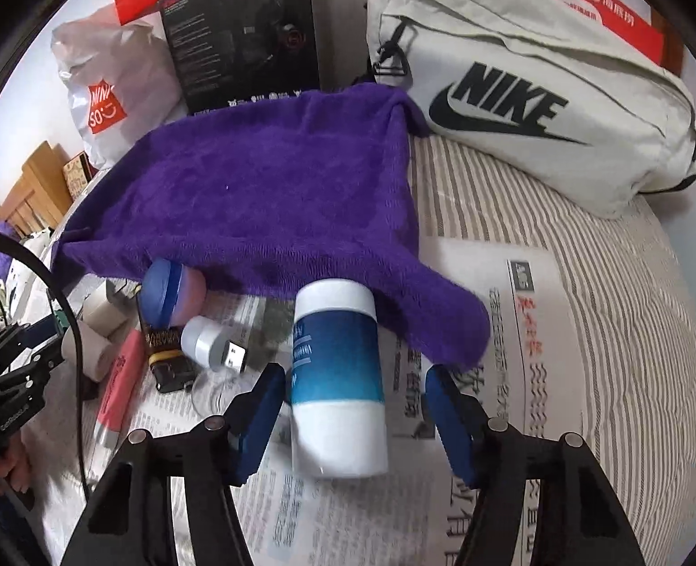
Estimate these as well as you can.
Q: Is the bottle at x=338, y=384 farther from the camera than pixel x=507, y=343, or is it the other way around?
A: pixel x=507, y=343
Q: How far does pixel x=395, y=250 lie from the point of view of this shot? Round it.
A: 11cm
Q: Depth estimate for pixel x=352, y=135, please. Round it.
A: 23cm
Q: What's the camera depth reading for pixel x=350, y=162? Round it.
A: 21cm
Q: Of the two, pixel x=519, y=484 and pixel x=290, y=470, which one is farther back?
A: pixel x=290, y=470
